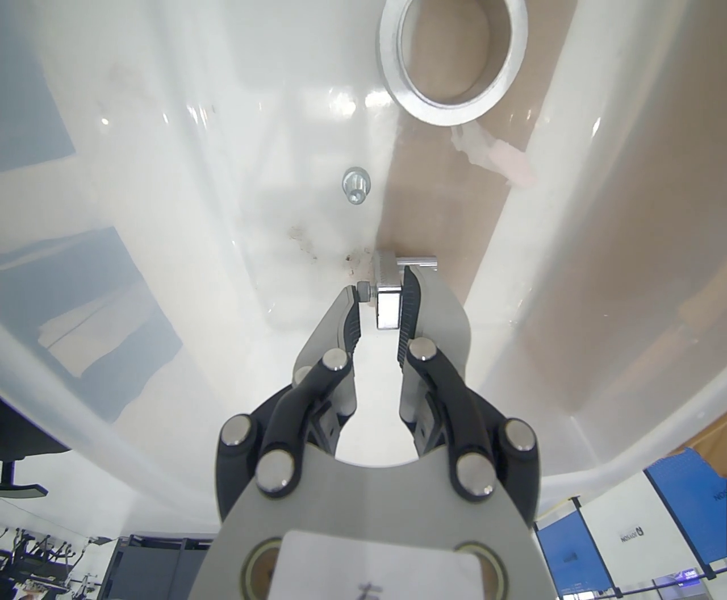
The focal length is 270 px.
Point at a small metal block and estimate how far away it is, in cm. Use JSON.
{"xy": [388, 310], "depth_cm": 12.5}
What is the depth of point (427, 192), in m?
0.131
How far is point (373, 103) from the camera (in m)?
0.106
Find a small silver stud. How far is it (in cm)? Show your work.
Position in the image: (355, 184)
Endpoints: (349, 168), (364, 200)
Apparent span = √((364 - 349)² + (200 - 168)²) = 35 px
Real span ≈ 1.6 cm
Depth = focal length · real span / apparent span = 270 · 1.6 / 35 = 12.3 cm
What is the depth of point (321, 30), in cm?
9.1
